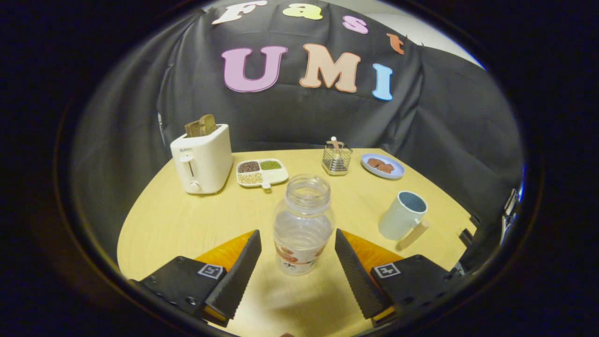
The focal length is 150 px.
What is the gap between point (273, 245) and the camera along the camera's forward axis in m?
0.254

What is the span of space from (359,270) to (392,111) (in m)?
1.094

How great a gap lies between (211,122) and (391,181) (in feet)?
2.103

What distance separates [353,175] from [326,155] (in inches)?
4.86

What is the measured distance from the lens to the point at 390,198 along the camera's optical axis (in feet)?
1.370

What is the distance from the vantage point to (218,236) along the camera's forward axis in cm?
24.6

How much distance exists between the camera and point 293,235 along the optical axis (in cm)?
12.6

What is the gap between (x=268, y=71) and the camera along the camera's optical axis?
533 mm

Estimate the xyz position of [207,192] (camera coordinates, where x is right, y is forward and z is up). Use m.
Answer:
(-0.245, 0.335, -0.053)

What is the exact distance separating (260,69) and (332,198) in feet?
2.251

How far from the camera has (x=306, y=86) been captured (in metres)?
0.626

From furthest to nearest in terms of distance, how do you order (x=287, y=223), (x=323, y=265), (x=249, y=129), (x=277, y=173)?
(x=249, y=129) > (x=277, y=173) > (x=323, y=265) > (x=287, y=223)

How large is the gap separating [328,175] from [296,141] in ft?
1.188

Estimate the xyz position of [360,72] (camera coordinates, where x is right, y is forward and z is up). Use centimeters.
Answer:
(32.2, 63.9, 66.1)

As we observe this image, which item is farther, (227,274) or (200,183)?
(200,183)

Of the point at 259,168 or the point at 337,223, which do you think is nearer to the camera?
the point at 337,223

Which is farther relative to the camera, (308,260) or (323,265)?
(323,265)

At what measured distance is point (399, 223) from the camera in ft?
0.837

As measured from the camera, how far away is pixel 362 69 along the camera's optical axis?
2.063ft

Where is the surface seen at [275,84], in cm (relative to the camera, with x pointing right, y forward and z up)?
(-12.8, 58.3, 47.1)

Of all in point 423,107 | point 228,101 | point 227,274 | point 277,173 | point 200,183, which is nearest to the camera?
point 227,274

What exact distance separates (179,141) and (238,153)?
30.6cm

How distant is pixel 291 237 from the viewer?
12.6cm
